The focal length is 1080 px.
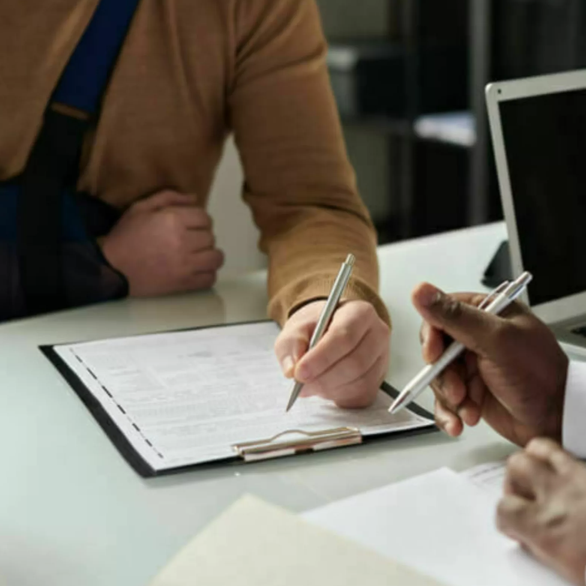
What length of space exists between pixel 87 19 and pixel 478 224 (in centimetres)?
162

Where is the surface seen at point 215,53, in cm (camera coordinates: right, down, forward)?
(-9, -27, 124)

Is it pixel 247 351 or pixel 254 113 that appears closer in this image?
pixel 247 351

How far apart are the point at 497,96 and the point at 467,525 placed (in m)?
0.45

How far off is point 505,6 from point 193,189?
1830 mm

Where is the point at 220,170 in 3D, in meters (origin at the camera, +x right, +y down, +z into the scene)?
(-0.16, -0.26, 2.31)

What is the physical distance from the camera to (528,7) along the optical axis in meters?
2.88

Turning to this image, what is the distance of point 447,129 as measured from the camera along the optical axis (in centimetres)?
303

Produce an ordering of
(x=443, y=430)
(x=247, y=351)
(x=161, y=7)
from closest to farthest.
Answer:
(x=443, y=430)
(x=247, y=351)
(x=161, y=7)

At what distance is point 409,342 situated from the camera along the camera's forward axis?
1.04 metres

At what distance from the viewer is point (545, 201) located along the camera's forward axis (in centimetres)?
100

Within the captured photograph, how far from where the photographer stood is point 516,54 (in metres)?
2.95

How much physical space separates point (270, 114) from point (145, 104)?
14 centimetres

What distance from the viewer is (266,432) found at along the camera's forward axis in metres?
0.81

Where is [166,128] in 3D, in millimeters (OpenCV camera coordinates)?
(-147, -191, 1259)

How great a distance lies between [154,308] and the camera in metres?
1.16

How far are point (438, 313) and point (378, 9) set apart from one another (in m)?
2.78

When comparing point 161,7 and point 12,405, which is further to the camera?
point 161,7

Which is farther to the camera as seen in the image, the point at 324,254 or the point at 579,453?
the point at 324,254

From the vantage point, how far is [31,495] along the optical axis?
73 centimetres

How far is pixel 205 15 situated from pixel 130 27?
0.09 m

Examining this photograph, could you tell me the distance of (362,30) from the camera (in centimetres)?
336

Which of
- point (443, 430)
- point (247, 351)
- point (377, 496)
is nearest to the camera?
point (377, 496)
